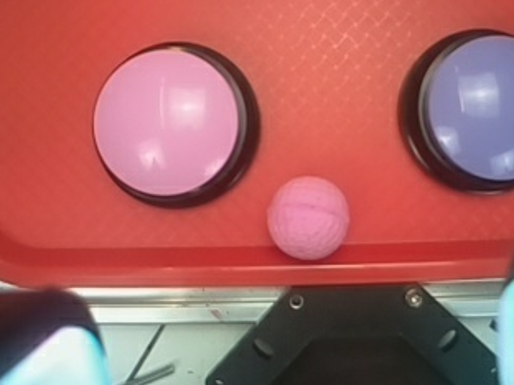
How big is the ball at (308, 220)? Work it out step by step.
Real span ~ 3.9 cm
Edges: (308, 176), (308, 259)
Apparent span = 259 - 176 = 83 px
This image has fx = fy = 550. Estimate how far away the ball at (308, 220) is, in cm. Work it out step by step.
Distance = focal length * real span / apparent span = 550 * 3.9 / 83 = 25.8 cm
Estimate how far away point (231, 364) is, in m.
0.265
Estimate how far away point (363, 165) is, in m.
0.292
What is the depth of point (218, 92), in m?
0.264
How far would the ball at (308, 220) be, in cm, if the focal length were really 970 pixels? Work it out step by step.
Distance = focal length * real span / apparent span = 970 * 3.9 / 83 = 45.6 cm
